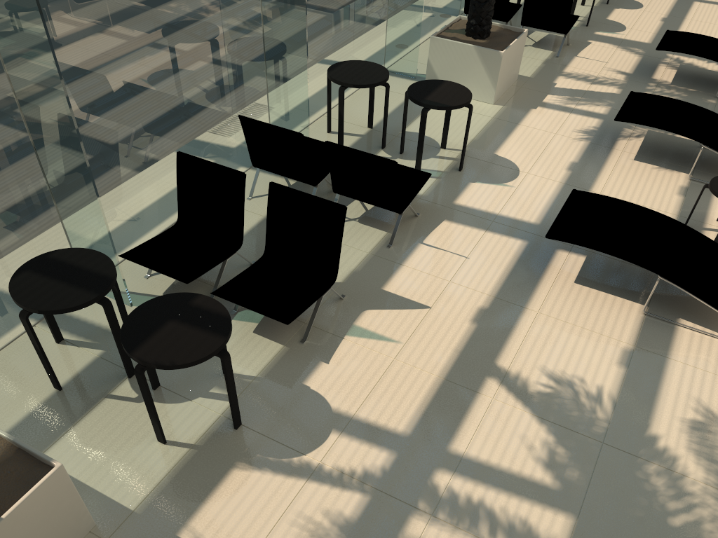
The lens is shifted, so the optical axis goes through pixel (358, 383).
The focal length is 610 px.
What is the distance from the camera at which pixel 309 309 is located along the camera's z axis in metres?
5.16

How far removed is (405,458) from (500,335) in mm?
1511

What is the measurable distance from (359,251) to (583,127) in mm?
3956

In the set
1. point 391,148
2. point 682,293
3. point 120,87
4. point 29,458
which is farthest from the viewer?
point 391,148

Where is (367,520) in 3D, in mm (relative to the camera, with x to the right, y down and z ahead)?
(51, 863, 3834)

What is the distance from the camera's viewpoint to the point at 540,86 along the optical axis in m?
8.52

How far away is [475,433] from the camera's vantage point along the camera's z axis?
4.34 metres

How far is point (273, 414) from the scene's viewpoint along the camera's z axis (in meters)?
4.38

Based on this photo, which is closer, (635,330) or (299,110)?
(635,330)

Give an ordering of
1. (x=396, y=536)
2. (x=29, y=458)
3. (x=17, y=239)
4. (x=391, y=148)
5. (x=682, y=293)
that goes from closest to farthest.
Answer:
(x=29, y=458) → (x=396, y=536) → (x=17, y=239) → (x=682, y=293) → (x=391, y=148)

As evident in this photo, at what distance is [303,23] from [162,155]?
1.88m

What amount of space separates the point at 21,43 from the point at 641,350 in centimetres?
487

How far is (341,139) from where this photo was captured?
22.6 ft

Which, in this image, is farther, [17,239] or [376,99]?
[376,99]

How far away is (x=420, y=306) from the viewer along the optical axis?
5242 mm

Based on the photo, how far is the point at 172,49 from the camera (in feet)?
16.8

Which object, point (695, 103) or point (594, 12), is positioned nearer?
point (695, 103)

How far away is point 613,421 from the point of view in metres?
4.45

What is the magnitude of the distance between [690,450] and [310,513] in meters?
2.70

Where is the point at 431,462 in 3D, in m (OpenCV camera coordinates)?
(0.49, 0.54, 4.15)

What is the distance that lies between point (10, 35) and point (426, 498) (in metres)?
3.84

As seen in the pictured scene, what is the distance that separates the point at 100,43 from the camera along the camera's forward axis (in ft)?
14.7

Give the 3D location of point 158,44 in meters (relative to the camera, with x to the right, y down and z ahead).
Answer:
(-1.63, -2.74, 4.95)
